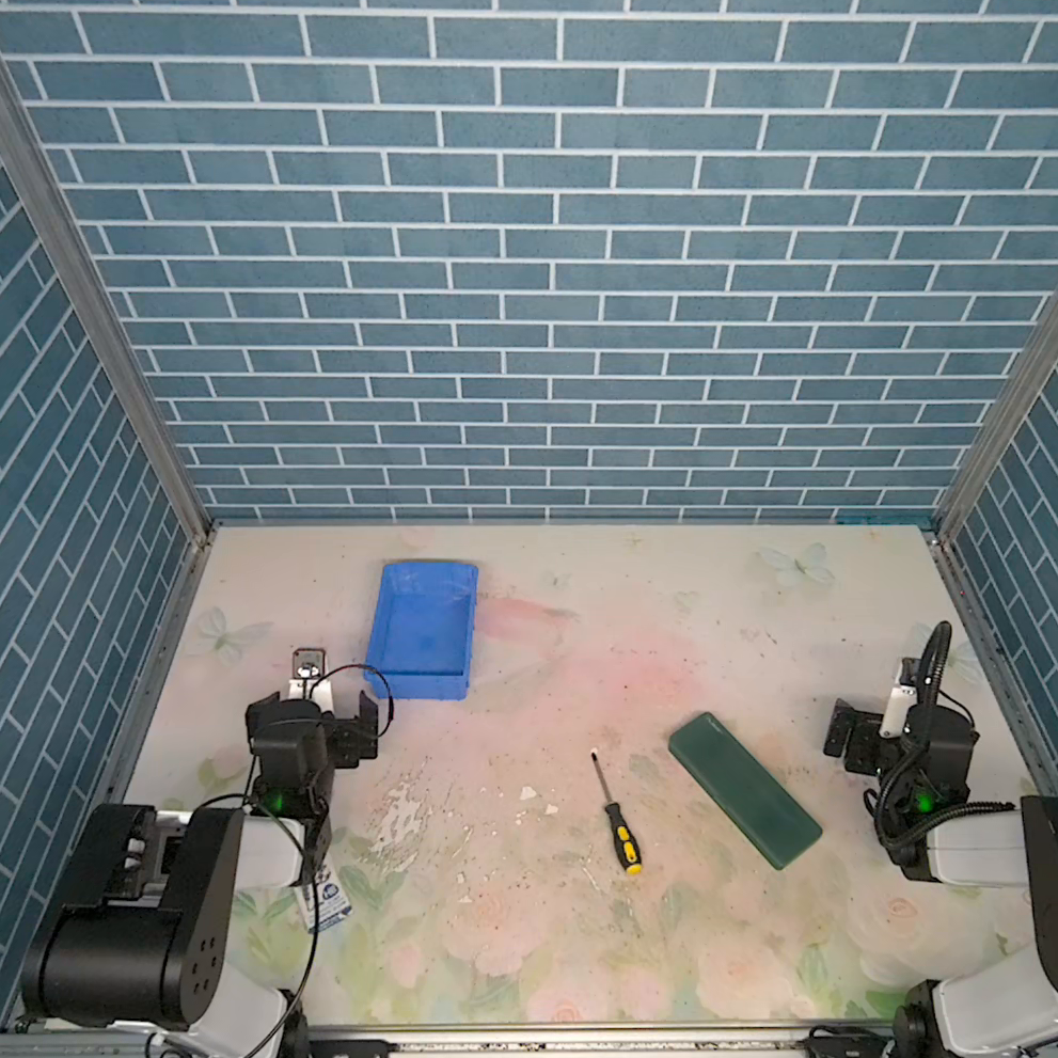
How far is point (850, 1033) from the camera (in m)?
0.779
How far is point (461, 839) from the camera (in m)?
0.913
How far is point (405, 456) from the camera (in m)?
1.174
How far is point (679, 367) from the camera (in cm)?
105.4
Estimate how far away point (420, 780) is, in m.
0.962
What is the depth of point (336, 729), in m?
0.859
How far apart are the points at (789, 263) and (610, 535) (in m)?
0.462
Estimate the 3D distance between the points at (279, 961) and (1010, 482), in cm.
113.1
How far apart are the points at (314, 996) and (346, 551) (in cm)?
62.5
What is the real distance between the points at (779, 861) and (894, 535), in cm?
59.9
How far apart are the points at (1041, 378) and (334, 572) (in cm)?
101.4
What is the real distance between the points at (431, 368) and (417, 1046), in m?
0.804
